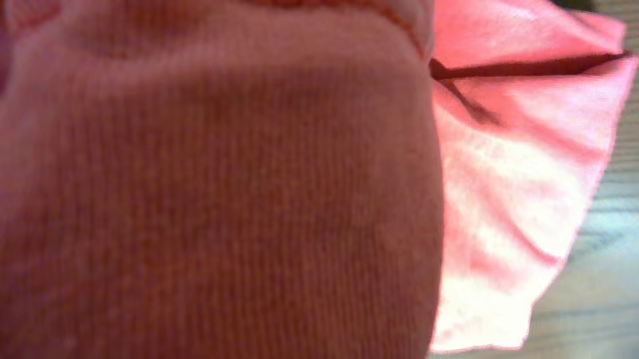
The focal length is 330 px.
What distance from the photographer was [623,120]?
16.1cm

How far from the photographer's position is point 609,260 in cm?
20.2

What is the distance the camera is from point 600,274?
0.20 meters

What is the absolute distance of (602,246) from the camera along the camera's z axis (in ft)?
0.64

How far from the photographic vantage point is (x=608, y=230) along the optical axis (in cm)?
19.1

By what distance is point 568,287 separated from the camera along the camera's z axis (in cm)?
20.5

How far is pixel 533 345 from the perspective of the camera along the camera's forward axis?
22.4 cm

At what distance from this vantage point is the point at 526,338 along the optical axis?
0.719 feet
